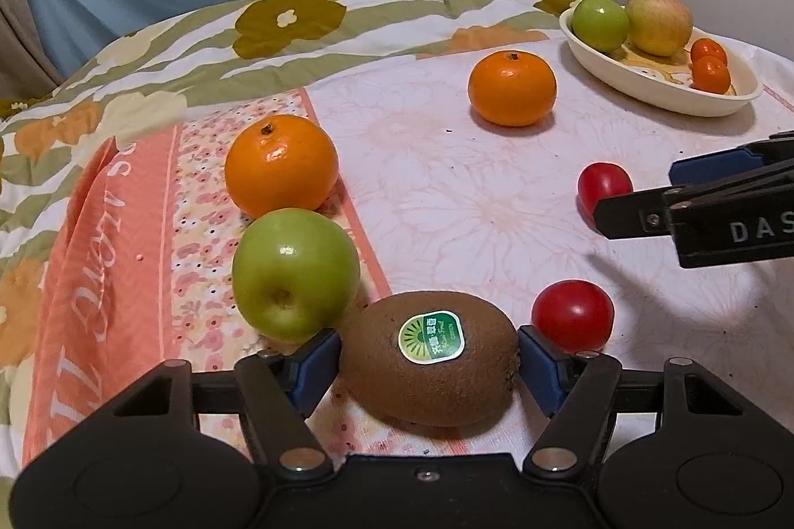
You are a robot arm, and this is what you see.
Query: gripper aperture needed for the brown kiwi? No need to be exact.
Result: 0.06m
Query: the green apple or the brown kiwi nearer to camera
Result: the brown kiwi
